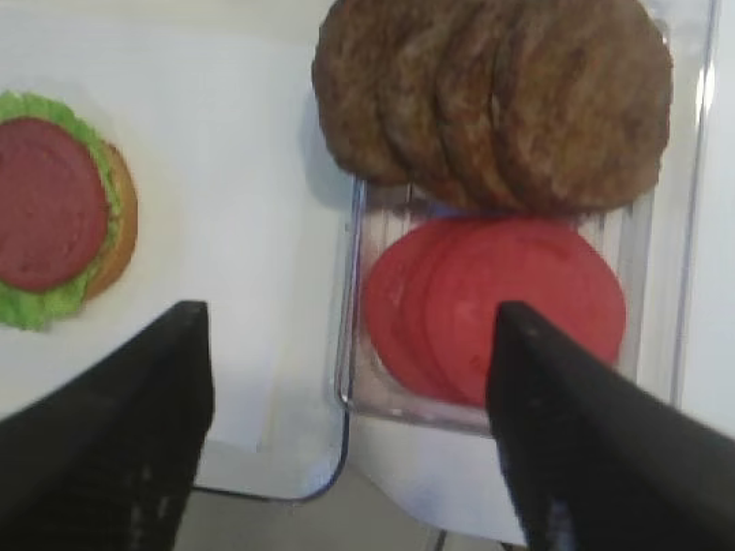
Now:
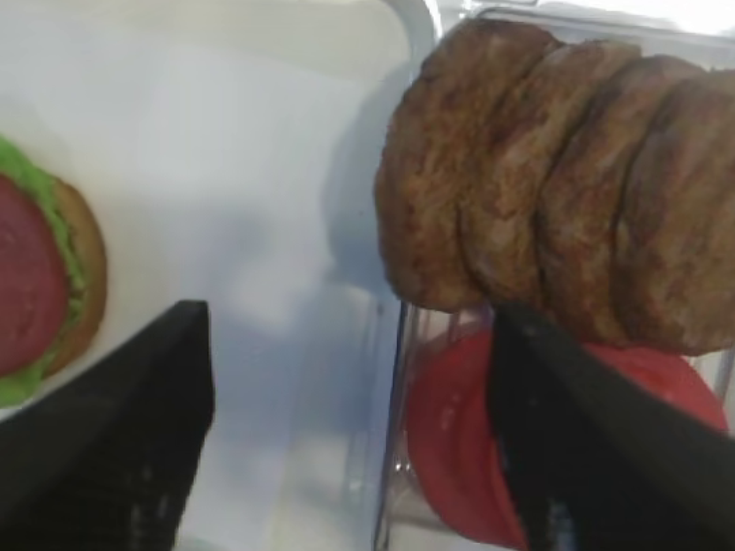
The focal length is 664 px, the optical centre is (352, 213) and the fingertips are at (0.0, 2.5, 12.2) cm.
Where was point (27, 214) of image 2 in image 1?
[79, 155]
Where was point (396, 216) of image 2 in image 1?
[326, 90]
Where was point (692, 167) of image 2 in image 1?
[534, 46]
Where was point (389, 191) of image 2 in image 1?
[320, 72]
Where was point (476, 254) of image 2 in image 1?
[392, 127]
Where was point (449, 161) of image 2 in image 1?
[363, 54]
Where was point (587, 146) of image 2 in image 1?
[462, 41]
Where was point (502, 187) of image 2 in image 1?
[402, 71]
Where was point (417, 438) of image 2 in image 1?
[373, 314]
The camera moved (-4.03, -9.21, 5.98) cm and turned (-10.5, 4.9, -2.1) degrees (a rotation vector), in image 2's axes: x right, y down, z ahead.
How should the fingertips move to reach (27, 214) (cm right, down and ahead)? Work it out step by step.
In image 1: (79, 155)
Lens distortion: small
With the camera's turn undone = (79, 155) rotated by (10.5, -4.9, 2.1) degrees = (3, 12)
Shift in y = 12 - 214 = -202 px
Pixels from centre = 12 - 213 = -201 px
Depth = (focal length * move down - pixels from centre * move ahead) / shift = (664 * (-9.21) - (-201) * 5.98) / (-202) = (-6115.44 - (-1201.98)) / (-202) = -4913.46 / (-202) = 24.3 cm
Right of the camera = (x - centre x) * depth / focal length = (27 - 352) * 24.3 / 664 = -11.9 cm
Down from the camera = (y - centre y) * depth / focal length = (214 - 213) * 24.3 / 664 = 0.0 cm
Offset = (right, down, depth) - fingertips = (-11.9, 0.0, 24.3) - (0.0, 2.5, 12.2) = (-11.9, -2.5, 12.1) cm
Would the fingertips close on that exact spot? no
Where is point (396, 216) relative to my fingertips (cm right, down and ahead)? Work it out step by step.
In image 1: (326, 90)
Lens distortion: small
With the camera's turn undone = (326, 90) rotated by (10.5, -4.9, 2.1) degrees = (273, -45)
Shift in y = -45 - 216 = -261 px
Pixels from centre = -45 - 213 = -258 px
Depth = (focal length * move down - pixels from centre * move ahead) / shift = (664 * (-9.21) - (-258) * 5.98) / (-261) = (-6115.44 - (-1542.84)) / (-261) = -4572.6 / (-261) = 17.5 cm
Right of the camera = (x - centre x) * depth / focal length = (396 - 352) * 17.5 / 664 = 1.2 cm
Down from the camera = (y - centre y) * depth / focal length = (216 - 213) * 17.5 / 664 = 0.1 cm
Offset = (right, down, depth) - fingertips = (1.2, 0.1, 17.5) - (0.0, 2.5, 12.2) = (1.2, -2.4, 5.3) cm
Would the fingertips close on that exact spot? no
